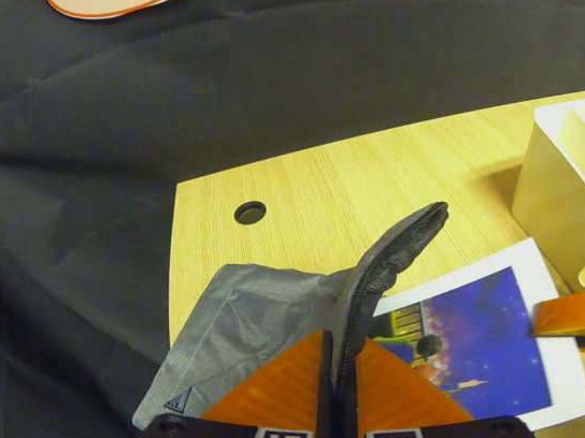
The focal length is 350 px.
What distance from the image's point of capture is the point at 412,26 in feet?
1.608

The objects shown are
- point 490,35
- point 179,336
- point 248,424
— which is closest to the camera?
point 248,424

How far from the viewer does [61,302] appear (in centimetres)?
64.3

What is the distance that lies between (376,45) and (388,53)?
0.104ft

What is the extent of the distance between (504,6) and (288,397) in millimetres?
761

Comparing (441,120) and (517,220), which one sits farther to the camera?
(441,120)

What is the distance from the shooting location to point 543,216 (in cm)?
41.2

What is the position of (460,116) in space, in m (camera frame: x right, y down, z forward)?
(0.390, -0.271, 0.702)

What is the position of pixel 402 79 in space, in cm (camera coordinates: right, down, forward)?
(20.9, -30.7, 59.3)

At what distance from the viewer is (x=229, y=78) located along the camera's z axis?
20.71 inches

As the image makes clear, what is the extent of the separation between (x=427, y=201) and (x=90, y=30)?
643 millimetres

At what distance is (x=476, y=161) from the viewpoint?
0.591 meters

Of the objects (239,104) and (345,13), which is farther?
(239,104)

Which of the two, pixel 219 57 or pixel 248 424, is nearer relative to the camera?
pixel 248 424

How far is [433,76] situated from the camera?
59.8 centimetres

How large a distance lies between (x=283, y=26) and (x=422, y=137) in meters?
0.388

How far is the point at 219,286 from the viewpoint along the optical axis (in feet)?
1.503

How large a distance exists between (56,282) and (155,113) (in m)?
0.487

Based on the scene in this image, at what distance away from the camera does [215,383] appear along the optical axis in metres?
0.353

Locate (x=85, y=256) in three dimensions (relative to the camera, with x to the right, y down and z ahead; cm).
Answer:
(-46.8, 10.1, 67.2)

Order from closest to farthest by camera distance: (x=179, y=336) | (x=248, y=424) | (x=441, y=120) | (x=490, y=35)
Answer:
(x=248, y=424) → (x=179, y=336) → (x=490, y=35) → (x=441, y=120)

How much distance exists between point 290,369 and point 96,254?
73.5cm

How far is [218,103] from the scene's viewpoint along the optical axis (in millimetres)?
562
